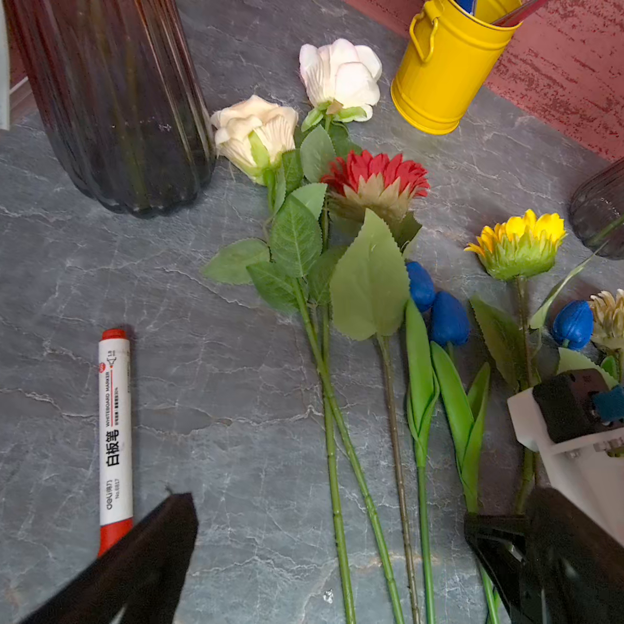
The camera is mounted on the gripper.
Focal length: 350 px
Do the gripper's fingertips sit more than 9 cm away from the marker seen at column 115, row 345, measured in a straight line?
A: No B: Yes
B
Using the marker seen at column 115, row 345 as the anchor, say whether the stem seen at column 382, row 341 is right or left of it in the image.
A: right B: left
A
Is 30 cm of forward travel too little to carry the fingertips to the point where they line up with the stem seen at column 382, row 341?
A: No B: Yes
A
